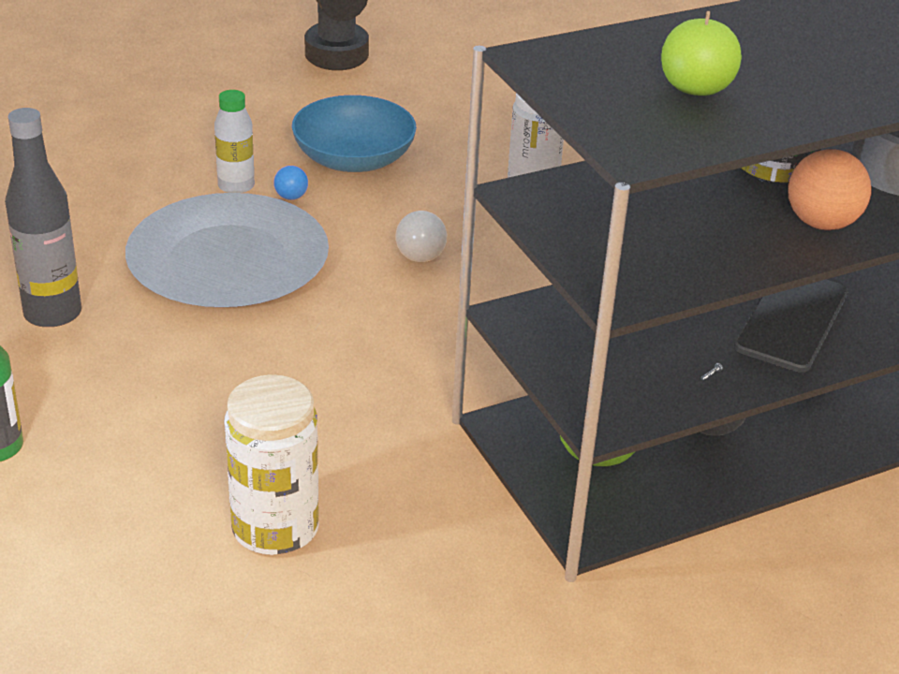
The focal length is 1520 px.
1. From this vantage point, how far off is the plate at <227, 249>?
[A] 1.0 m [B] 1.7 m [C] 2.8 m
[B]
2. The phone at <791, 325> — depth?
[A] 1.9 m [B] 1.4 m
[B]
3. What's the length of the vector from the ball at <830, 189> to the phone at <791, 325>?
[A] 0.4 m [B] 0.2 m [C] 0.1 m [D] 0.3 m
[B]
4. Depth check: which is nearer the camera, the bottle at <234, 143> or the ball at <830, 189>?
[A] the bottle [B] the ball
[B]
